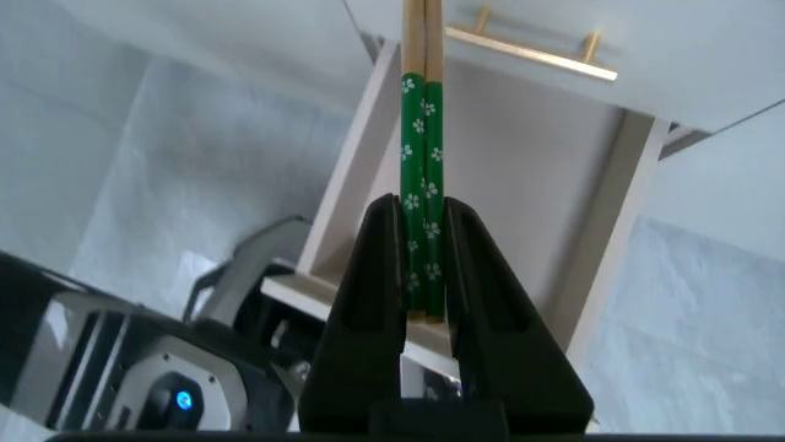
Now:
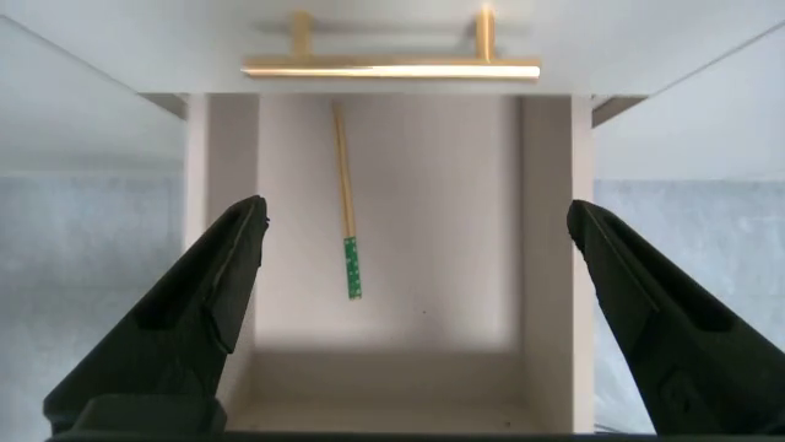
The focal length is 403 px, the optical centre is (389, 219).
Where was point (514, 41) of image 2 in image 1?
[610, 56]
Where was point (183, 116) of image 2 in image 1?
[374, 58]
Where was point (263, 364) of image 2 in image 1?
[356, 250]
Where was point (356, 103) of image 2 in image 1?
[489, 85]
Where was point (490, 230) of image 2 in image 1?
[558, 212]
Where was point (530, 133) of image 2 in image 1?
[618, 146]
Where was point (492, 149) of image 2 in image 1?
[583, 150]
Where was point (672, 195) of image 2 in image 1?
[751, 265]
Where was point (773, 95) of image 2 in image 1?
out of view
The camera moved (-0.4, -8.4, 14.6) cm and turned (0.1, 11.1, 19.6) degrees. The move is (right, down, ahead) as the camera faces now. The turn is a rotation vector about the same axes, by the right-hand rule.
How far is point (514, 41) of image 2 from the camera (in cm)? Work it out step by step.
Same point in image 1: (610, 56)
Lens distortion: small
With the camera's turn undone = (610, 56) rotated by (-0.1, -11.1, -19.6) degrees = (458, 20)
Shift in x = 458 − 514 = -56 px
Pixels from centre = 458 − 389 = 69 px
Depth = (focal length × move right − pixels from centre × move ahead) ÷ shift = (403 × (-0.4) − 69 × 14.6) ÷ (-56) = (-161.2 − 1007.4) ÷ (-56) = -1168.6 ÷ (-56) = 20.9 cm
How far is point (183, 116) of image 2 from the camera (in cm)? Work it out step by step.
Same point in image 1: (374, 58)
Lens distortion: small
With the camera's turn undone = (374, 58) rotated by (-0.1, -11.1, -19.6) degrees = (240, 81)
Shift in x = 240 − 183 = 57 px
Pixels from centre = 240 − 389 = -149 px
Depth = (focal length × move right − pixels from centre × move ahead) ÷ shift = (403 × (-0.4) − (-149) × 14.6) ÷ 57 = (-161.2 − (-2175.4)) ÷ 57 = 2014.2 ÷ 57 = 35.3 cm
